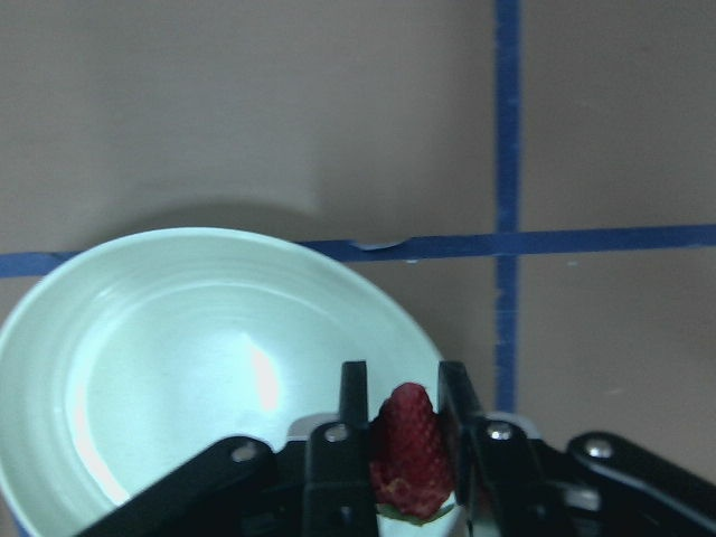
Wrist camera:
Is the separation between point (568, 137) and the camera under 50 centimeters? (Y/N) Y.
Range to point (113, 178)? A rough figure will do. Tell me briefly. Measured from the camera, point (113, 178) is 21 centimeters away.
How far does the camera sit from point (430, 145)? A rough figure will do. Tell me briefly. Relative to the camera, point (430, 145) sits at a depth of 21 centimeters.
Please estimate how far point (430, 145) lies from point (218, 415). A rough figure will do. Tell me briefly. distance from point (430, 145) to point (218, 415) is roughly 15 centimeters
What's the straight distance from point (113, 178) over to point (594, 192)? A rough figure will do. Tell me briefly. As the crow flies, point (113, 178) to point (594, 192) is 19 centimeters.
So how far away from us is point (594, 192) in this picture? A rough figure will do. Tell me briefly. The z-distance from the camera to point (594, 192) is 21 centimeters.
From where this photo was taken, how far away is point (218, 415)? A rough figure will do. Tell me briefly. In camera coordinates, point (218, 415) has a depth of 23 centimeters.
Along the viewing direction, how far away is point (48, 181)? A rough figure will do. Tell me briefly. Point (48, 181) sits 21 centimeters from the camera.
